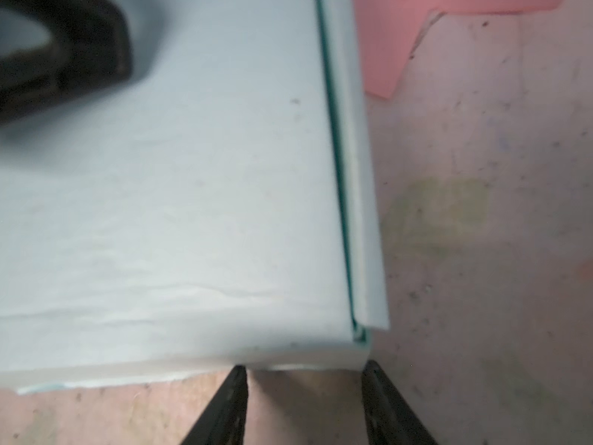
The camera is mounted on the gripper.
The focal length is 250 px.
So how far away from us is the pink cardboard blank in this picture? The estimated depth of the pink cardboard blank from the camera is 104 millimetres.
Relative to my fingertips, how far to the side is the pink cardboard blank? Measured sideways from the fingers, the position of the pink cardboard blank is 38 millimetres to the right.
